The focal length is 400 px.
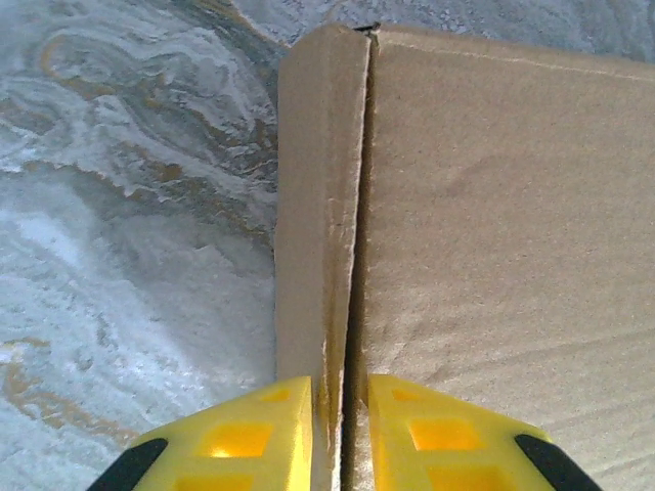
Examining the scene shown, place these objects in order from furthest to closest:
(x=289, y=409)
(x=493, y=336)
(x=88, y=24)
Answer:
1. (x=493, y=336)
2. (x=88, y=24)
3. (x=289, y=409)

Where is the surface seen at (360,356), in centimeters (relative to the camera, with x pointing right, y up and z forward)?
(0.7, -2.7, 9.9)

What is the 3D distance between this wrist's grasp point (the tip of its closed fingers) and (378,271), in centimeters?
3.1

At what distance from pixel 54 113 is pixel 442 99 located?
0.325 ft

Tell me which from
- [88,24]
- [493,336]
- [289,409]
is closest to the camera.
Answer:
[289,409]

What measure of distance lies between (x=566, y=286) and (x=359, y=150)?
92 millimetres

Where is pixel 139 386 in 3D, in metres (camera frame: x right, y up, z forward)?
(-0.062, -0.045, 0.128)

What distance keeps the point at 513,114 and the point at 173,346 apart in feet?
0.41

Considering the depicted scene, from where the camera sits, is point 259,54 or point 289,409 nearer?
point 289,409

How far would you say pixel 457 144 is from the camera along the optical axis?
0.345 feet

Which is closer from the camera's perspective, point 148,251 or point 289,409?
point 289,409

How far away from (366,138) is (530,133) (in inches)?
2.20

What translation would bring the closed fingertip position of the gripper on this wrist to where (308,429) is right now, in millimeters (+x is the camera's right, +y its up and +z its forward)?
(-6, -2, -12)

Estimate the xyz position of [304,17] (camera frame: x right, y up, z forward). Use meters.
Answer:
(-0.008, 0.067, 0.117)

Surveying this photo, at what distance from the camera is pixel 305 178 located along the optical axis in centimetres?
10.2

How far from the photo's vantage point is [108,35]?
0.334ft

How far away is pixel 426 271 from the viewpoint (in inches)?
4.20

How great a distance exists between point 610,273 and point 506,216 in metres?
0.06

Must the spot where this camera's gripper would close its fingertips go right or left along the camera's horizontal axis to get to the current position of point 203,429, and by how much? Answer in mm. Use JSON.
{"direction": "left", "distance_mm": 23}

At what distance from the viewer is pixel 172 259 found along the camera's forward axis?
0.12 metres

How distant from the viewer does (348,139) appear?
0.09 m

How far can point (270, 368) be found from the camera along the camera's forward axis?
143 millimetres

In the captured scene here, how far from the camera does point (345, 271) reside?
0.09 m

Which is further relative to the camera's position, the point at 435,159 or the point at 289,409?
the point at 435,159

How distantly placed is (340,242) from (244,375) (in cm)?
7.4

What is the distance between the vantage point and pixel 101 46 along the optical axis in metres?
0.10

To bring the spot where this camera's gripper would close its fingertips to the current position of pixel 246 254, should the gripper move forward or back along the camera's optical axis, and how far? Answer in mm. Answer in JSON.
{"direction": "forward", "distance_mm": 36}
